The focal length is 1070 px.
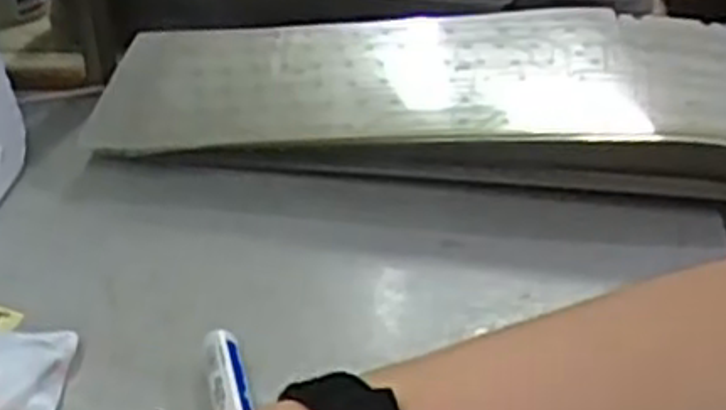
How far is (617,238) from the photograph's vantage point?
553 millimetres

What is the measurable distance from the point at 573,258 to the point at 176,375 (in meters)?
0.20

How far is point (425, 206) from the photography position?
58.5cm

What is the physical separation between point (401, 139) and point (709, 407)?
10.53 inches

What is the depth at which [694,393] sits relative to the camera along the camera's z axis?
335 millimetres

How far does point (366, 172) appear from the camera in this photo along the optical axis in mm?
599

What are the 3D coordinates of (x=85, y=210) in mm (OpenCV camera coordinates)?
(-162, 3, 609)

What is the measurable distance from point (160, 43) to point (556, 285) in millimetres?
303

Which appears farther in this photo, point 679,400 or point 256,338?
point 256,338

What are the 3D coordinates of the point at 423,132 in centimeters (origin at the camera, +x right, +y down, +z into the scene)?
(3.1, -3.8, 56.7)

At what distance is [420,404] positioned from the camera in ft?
1.09

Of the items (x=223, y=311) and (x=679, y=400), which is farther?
(x=223, y=311)

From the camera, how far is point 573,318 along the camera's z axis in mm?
369

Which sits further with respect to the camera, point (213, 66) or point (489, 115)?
point (213, 66)

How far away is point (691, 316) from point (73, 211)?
37.2cm

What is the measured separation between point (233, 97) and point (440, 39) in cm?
12.7

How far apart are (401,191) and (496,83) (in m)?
0.08

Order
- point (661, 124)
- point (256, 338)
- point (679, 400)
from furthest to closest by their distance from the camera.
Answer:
point (661, 124)
point (256, 338)
point (679, 400)

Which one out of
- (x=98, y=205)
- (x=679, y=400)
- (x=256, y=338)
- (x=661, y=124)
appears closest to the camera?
(x=679, y=400)

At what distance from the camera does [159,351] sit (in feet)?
1.61

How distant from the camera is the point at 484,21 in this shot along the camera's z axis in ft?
2.14

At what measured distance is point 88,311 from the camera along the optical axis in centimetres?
52.7

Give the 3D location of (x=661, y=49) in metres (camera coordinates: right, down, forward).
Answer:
(0.167, -0.088, 0.618)
